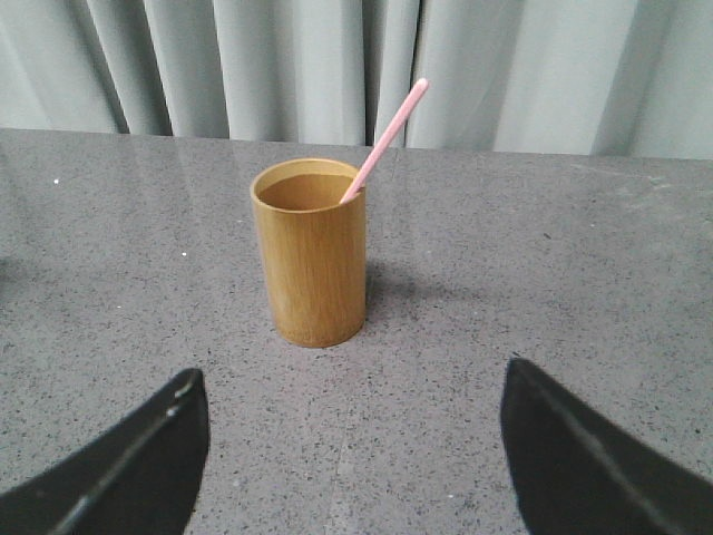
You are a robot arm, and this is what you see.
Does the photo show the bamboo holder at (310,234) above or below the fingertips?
above
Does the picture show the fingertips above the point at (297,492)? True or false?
true
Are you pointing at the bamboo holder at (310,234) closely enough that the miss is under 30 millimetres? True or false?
false
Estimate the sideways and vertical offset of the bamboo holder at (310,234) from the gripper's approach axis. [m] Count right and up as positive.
-0.033, -0.045
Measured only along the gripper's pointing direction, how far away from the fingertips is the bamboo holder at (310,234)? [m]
0.249
